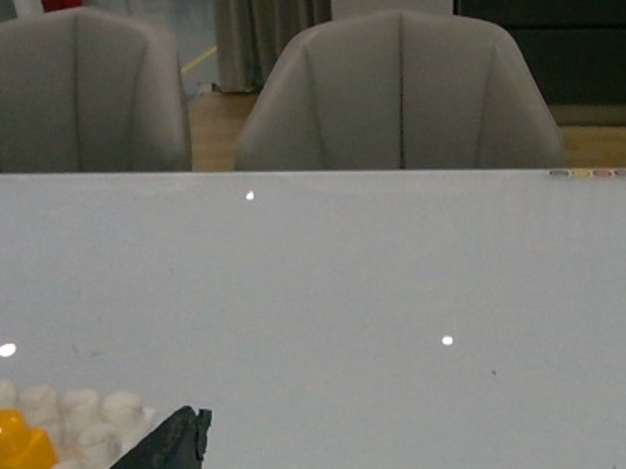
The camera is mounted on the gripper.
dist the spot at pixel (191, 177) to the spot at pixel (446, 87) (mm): 391
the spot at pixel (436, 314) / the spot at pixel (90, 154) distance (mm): 733
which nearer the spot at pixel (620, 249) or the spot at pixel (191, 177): spot at pixel (620, 249)
